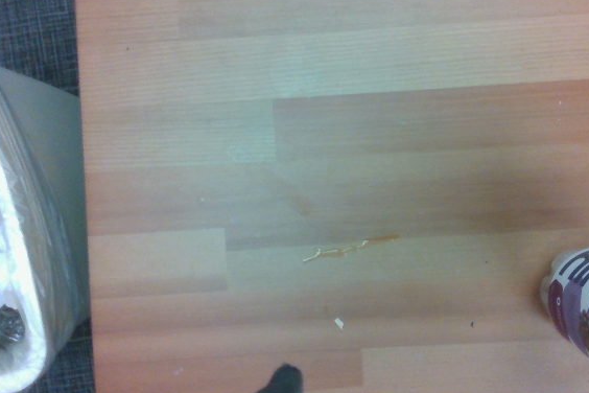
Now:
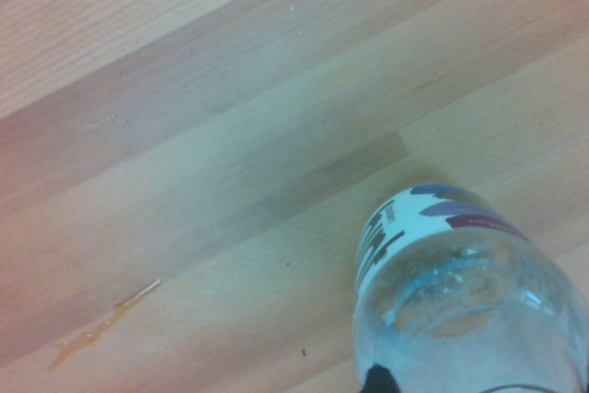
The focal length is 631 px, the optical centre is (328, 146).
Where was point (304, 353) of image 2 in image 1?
[472, 325]
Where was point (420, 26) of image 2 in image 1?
out of view
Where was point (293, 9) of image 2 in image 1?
[560, 103]
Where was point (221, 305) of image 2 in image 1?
[431, 270]
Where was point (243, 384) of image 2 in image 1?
[423, 327]
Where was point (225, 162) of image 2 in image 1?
[473, 179]
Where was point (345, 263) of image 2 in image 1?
[523, 279]
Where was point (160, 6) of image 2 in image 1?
[477, 67]
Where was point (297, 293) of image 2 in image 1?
[483, 284]
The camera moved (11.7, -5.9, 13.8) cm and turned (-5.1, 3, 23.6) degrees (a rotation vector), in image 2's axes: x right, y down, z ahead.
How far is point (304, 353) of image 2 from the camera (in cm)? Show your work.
In image 1: (472, 325)
Lens distortion: small
Corrected for the turn = (472, 325) rotated by (5.1, -3, -23.6) degrees = (483, 202)
Disparity in x = 483 − 304 = 179 px
Pixels from centre = 483 − 328 = 155 px
Depth = (focal length × move right − pixels from centre × move ahead) ÷ disparity = (631 × 11.7 − 155 × 13.8) ÷ 179 = (7382.7 − 2139) ÷ 179 = 5243.7 ÷ 179 = 29.3 cm
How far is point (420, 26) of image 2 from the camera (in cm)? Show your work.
In image 1: out of view, so can't triangulate
Depth ≈ 28.9 cm
